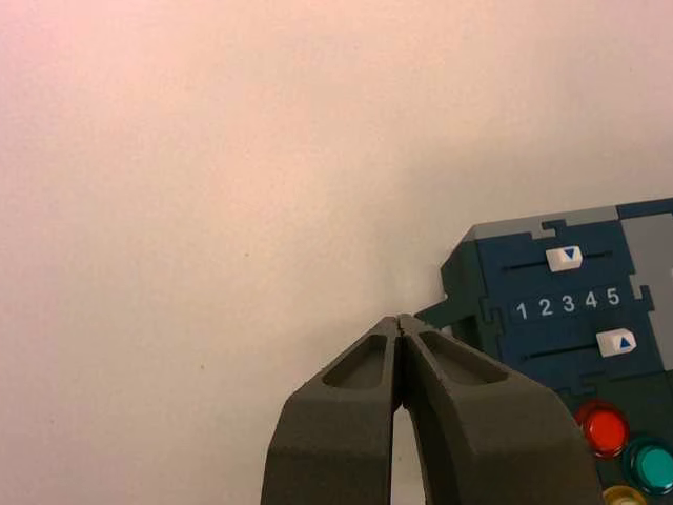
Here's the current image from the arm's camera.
<question>Which is nearest the camera out of the surface at (191, 363) and the surface at (521, 431)?</question>
<answer>the surface at (521, 431)</answer>
<question>Can you tell how far the surface at (359, 266) is from the camera? Use cm.</question>
<answer>38 cm</answer>
<question>How far is the surface at (59, 188) from where the picture was taken? Use cm.</question>
<answer>40 cm</answer>
<question>hey which is further back, the surface at (311, 476) or the surface at (333, 76)</question>
<answer>the surface at (333, 76)</answer>
